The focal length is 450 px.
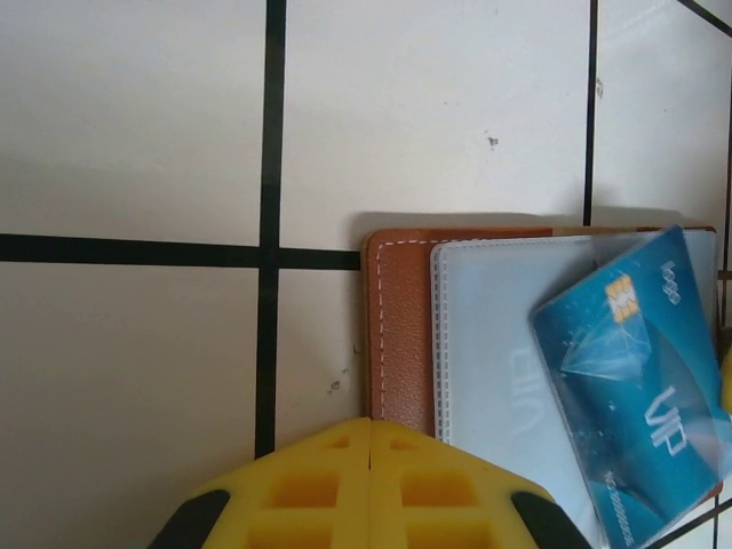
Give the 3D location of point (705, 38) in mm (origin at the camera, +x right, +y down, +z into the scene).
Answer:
(131, -92, 172)

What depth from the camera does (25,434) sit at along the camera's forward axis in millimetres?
65

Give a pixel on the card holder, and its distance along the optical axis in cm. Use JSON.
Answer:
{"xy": [395, 332], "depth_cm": 9.3}

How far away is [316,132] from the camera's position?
3.46 inches

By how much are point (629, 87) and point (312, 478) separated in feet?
0.501

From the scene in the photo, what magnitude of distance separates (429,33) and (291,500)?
100mm

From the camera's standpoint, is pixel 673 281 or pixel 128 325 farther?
pixel 673 281

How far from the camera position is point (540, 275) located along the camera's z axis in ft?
0.364

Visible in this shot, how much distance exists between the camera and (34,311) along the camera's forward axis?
6.5 cm

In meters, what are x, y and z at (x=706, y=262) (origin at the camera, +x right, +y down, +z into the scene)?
(0.129, -0.006, 0.168)

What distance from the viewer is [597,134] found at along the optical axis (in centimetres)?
13.7

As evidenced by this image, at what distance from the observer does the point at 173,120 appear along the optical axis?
0.244 feet

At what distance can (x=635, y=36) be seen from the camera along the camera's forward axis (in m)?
0.147

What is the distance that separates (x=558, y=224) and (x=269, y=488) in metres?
0.103

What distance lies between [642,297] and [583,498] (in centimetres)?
5.8

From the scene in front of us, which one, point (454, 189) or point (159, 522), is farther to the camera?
point (454, 189)

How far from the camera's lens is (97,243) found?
2.72 inches

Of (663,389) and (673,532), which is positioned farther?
(673,532)
